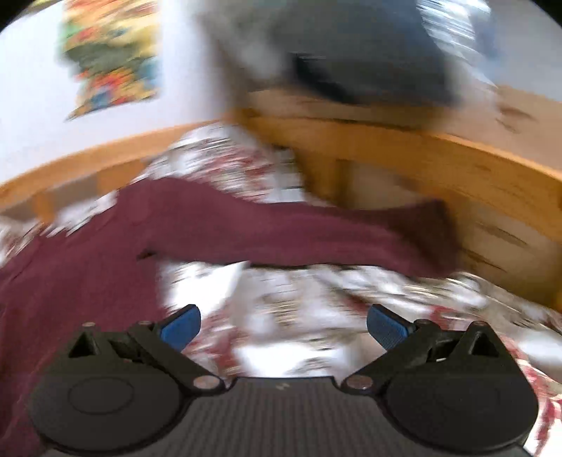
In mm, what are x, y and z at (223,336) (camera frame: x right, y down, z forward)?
(-45, 68, 182)

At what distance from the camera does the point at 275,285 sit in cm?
25.8

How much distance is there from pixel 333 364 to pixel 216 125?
0.433 m

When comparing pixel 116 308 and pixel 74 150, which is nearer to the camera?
pixel 116 308

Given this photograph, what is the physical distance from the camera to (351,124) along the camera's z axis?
0.305 meters

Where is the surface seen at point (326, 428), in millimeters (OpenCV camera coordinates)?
(8, 36, 41)

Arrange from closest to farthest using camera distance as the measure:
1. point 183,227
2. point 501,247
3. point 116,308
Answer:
point 501,247 < point 116,308 < point 183,227

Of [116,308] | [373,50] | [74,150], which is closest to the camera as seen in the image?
[373,50]

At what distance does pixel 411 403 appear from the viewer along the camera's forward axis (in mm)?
44

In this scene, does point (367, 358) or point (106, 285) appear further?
point (106, 285)

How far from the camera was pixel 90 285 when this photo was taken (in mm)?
270

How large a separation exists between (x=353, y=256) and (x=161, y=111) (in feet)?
1.846

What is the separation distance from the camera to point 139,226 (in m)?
0.335

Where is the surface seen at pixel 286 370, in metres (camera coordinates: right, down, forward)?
(0.001, 0.079, 0.150)

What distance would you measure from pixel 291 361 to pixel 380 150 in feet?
0.835

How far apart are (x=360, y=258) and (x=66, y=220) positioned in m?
0.612

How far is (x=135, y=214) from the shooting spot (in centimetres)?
35.7

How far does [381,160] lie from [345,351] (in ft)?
0.774

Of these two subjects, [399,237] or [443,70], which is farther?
[399,237]

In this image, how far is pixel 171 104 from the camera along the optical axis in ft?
1.727

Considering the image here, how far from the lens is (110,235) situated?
12.97 inches

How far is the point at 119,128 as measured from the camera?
484mm

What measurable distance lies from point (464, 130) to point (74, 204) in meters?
0.713
